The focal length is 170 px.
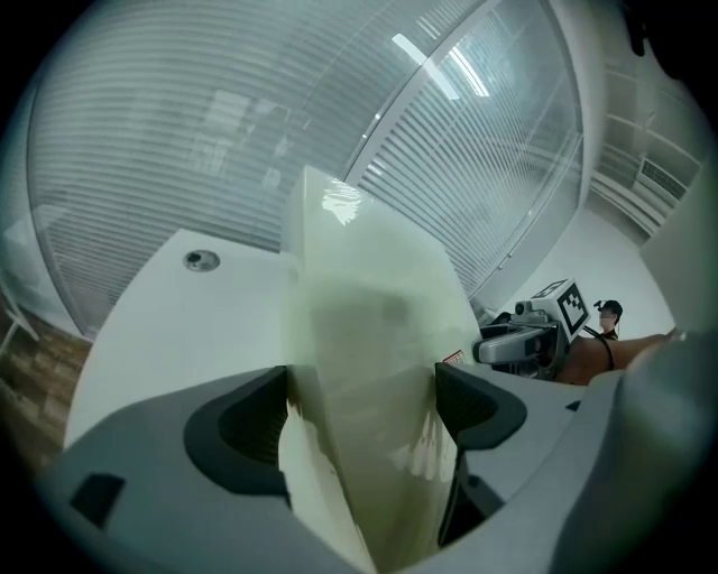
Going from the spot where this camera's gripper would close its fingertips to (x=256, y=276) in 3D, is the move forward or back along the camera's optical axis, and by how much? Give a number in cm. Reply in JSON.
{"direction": "forward", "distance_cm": 18.8}

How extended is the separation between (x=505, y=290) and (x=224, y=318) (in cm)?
189.2

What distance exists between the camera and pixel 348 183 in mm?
353

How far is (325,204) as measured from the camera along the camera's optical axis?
97 millimetres

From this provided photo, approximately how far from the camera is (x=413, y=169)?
0.398 m

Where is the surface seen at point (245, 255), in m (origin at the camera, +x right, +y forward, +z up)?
(-0.250, 0.324, 0.068)

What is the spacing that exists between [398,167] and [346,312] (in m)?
0.457

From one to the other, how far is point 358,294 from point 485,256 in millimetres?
989

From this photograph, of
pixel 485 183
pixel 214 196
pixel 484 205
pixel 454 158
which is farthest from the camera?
pixel 484 205

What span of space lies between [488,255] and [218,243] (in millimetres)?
1129

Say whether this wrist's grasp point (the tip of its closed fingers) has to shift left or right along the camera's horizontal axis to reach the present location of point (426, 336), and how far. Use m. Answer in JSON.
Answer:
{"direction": "right", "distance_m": 0.036}

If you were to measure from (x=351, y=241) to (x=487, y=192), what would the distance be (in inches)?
28.75

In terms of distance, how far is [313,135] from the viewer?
0.273 metres

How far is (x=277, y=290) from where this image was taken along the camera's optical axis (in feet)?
0.988

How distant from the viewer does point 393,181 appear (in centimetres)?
40.5

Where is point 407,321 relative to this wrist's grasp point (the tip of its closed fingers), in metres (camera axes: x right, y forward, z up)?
(0.021, -0.010, 0.032)

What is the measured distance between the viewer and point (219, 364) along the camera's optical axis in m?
0.154

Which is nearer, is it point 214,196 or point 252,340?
point 252,340

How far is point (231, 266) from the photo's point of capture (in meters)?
0.278

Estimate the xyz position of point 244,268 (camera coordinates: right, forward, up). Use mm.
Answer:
(-227, 293, 35)

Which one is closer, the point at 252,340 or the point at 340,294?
the point at 340,294

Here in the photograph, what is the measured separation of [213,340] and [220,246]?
23.0cm

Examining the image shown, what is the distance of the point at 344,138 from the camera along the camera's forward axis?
29.7 cm

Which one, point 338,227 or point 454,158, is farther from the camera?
point 454,158

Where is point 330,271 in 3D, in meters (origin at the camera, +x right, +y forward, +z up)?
(-0.014, 0.080, 0.007)

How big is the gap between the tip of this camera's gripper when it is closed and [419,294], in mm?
58

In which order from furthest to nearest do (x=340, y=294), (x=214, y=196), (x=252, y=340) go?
(x=214, y=196) > (x=252, y=340) > (x=340, y=294)
